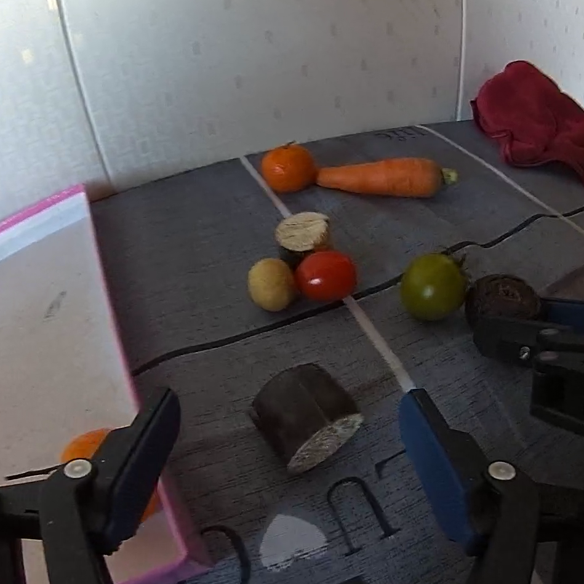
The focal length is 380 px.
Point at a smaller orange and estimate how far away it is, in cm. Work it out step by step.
Pixel: (290, 166)
Endpoints: (263, 178), (313, 160)
Size in the image = √((313 - 263)² + (178 - 160)²) = 53 px
Physical size ≈ 3.9 cm
Distance from the camera = focal length · physical size / size in the image = 380 · 3.9 / 53 = 28.0 cm
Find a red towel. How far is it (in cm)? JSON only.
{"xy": [536, 124], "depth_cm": 29.5}
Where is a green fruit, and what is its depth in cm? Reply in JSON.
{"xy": [433, 282], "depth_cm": 16.4}
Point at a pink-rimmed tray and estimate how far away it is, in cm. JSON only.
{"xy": [6, 363], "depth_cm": 18.1}
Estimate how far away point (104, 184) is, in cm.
30.6
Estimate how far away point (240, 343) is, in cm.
18.2
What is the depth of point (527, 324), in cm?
12.4
